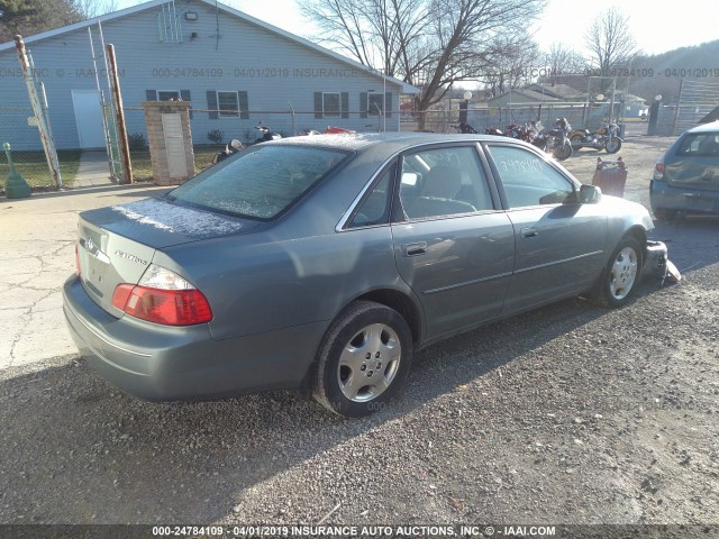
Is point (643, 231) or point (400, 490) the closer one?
point (400, 490)

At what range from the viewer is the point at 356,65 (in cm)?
2369

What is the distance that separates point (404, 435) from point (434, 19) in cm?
3276

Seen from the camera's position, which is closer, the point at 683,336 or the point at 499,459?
the point at 499,459

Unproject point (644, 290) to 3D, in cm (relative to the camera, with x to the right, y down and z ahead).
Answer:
(286, 21, 512)

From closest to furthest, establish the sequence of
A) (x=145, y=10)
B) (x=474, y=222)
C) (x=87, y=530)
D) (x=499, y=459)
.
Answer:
(x=87, y=530)
(x=499, y=459)
(x=474, y=222)
(x=145, y=10)

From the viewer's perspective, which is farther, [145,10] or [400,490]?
[145,10]

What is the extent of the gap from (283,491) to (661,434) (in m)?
2.10

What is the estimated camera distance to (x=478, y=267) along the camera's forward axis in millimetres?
3307

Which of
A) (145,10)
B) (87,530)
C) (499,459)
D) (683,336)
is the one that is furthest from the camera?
(145,10)

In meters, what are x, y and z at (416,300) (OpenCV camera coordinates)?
(0.34, 0.18, 3.04)

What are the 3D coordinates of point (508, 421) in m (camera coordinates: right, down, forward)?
(0.86, 0.88, 2.94)

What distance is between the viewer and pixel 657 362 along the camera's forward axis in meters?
3.65

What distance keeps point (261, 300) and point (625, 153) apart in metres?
21.0

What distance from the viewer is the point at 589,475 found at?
252 cm

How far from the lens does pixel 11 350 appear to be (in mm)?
3678

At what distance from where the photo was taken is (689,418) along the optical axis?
301 centimetres

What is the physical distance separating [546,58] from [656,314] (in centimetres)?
6753

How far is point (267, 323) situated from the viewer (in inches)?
96.9

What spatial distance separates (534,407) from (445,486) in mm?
947

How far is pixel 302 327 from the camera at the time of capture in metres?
2.58

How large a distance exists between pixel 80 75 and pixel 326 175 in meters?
21.9

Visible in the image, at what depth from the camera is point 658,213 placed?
828 centimetres
